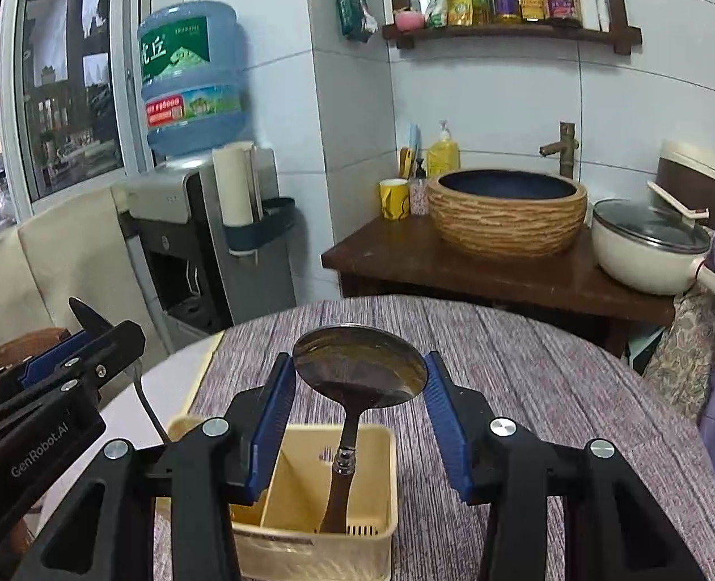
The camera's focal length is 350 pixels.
### From the woven basin at column 504, row 212, how far is the purple striped cloth at column 555, row 388 (cm)? Digits only.
34.9

### Distance of the basket at column 313, row 553 relative to pixel column 470, row 545 (cm)? Digits only.
16.4

### If you stretched a string from the lidded pot at column 647, row 245 straight to pixel column 316, row 458, how long would it be (cm)? Digits only.
60.9

### Estimate the camera's range to the basket at column 313, row 553. Give it in cm. Digits only.
15.0

